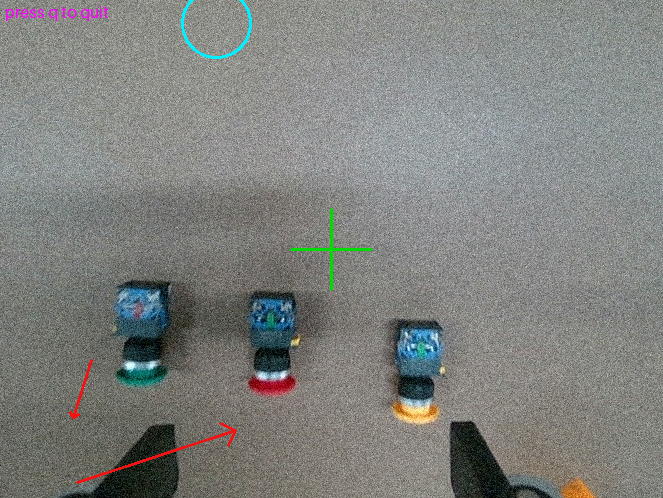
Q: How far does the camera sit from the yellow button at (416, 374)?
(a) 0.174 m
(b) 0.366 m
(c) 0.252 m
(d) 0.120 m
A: b
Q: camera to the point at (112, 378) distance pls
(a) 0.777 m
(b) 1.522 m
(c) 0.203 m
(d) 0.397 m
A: d
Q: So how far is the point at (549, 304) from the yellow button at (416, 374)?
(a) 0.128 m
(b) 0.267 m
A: a
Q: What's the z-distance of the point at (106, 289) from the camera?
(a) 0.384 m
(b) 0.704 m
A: a
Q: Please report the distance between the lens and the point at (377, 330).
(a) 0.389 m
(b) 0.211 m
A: a
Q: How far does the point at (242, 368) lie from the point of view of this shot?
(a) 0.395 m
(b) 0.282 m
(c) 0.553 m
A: a
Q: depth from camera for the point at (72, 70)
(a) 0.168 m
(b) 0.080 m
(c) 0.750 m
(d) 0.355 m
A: d
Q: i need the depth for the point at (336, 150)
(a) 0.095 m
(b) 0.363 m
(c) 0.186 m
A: b
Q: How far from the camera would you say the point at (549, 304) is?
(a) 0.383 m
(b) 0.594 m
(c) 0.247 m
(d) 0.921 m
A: a
